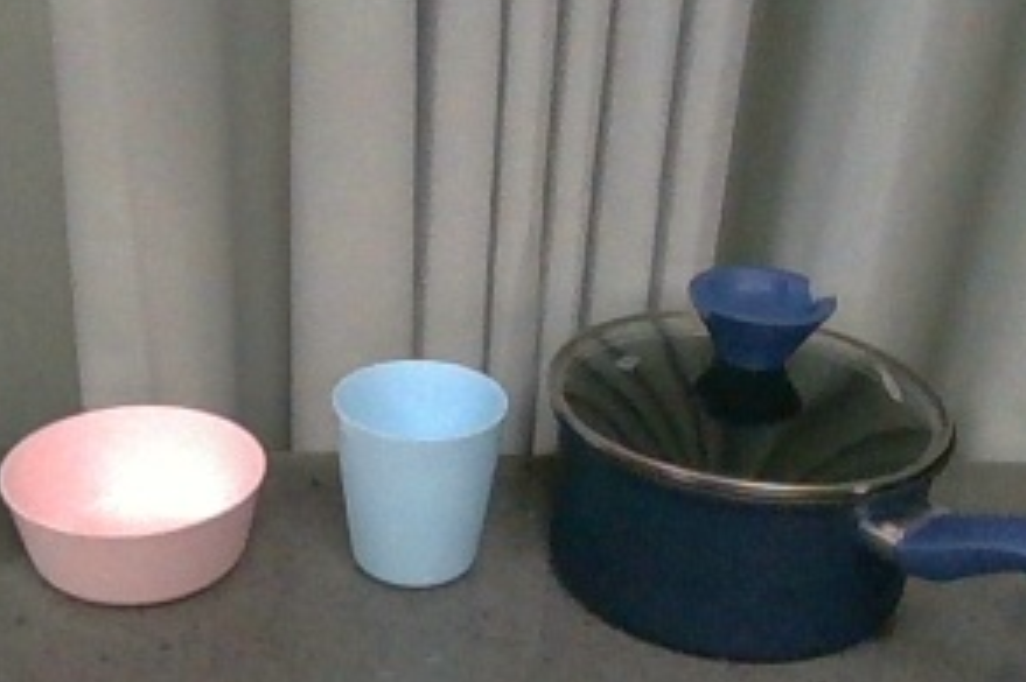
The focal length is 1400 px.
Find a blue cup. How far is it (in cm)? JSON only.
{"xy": [418, 470], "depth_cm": 58.5}
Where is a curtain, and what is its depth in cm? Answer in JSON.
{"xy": [278, 1], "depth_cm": 63.8}
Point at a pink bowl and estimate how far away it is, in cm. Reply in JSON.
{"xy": [134, 501], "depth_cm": 66.7}
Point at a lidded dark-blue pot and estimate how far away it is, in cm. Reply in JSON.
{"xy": [747, 508], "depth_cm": 53.3}
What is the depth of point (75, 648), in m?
0.58
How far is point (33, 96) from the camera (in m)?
0.65
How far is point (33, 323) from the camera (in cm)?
72.0
